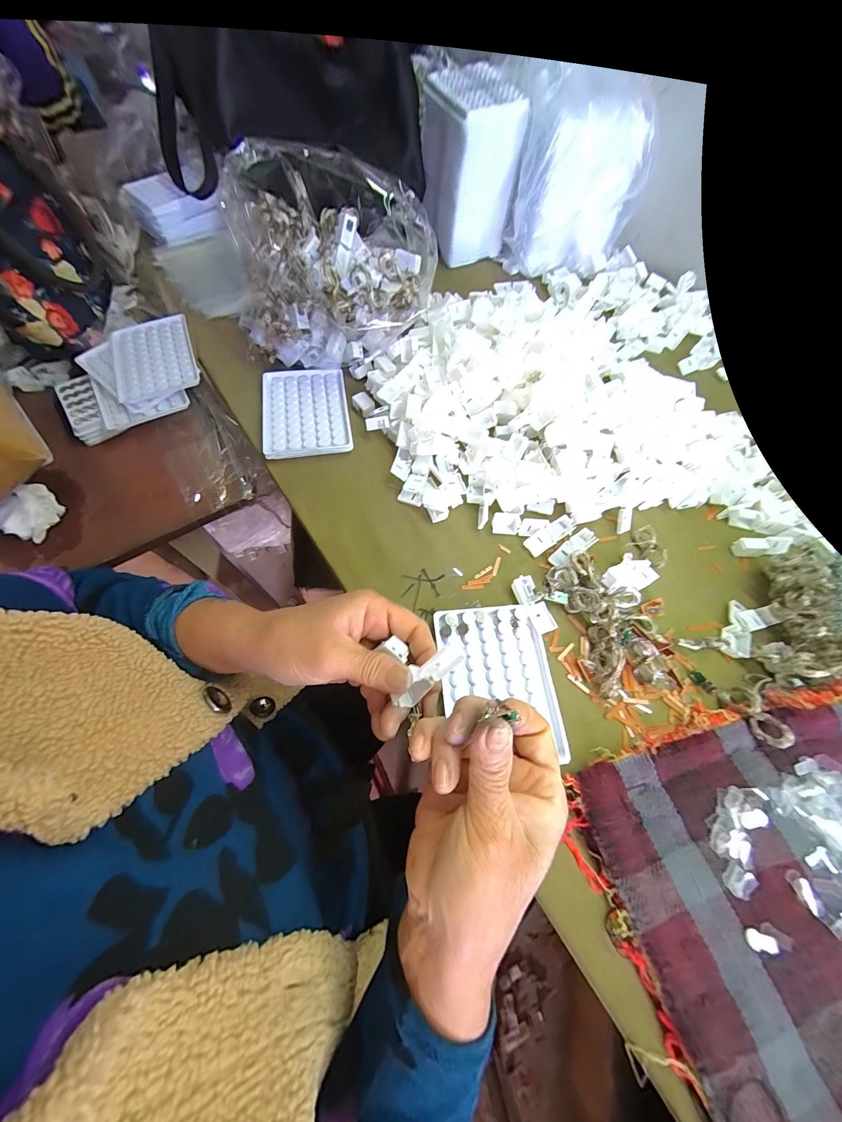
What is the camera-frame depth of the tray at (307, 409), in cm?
41.6
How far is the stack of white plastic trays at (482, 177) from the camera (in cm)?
50.7
